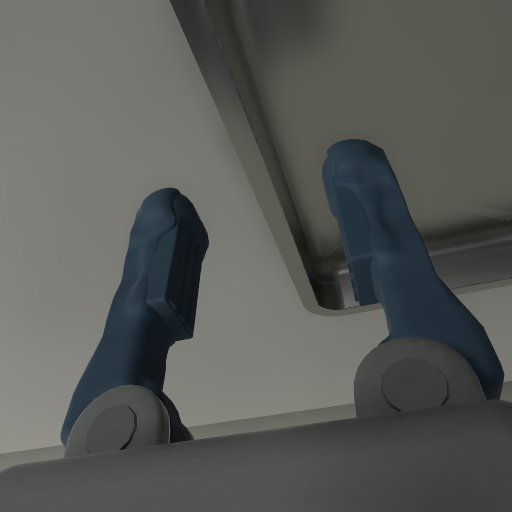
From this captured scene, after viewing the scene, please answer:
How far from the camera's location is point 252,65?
0.412ft

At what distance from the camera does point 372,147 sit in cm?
10.5

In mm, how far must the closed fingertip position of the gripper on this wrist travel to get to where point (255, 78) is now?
38

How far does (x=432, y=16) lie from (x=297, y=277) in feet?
0.336

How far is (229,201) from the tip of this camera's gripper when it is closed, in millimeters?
60

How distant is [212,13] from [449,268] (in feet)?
0.529

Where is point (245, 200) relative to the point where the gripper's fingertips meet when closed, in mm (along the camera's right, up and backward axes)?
(-6, 8, -58)

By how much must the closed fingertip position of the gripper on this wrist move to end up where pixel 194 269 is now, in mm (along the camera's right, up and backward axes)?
(-18, -20, 7)

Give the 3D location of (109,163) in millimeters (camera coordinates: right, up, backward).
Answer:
(-54, 34, -159)

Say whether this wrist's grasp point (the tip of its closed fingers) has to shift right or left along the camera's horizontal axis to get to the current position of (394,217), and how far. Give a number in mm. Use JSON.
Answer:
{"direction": "right", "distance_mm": 28}

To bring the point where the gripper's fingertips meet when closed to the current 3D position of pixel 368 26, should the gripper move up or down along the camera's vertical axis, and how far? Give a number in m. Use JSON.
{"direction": "up", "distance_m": 0.049}

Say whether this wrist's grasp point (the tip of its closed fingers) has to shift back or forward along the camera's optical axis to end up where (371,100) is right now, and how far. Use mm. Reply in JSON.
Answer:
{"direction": "forward", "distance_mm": 18}

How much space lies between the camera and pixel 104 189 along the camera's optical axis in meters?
0.170

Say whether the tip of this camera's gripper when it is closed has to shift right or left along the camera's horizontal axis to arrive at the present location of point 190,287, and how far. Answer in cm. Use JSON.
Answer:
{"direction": "left", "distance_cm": 1.8}

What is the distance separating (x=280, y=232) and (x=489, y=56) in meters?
0.085

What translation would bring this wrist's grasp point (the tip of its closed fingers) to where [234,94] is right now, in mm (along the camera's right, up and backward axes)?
(-7, 24, 15)

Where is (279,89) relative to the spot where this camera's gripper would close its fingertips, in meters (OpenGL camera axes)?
(0.006, 0.037, -0.013)

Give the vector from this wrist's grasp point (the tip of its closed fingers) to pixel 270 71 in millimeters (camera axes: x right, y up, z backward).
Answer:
(3, 40, -7)

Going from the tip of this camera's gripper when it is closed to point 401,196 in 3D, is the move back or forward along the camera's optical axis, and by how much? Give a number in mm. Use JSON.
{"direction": "back", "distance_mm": 27}

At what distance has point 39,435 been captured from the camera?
475mm
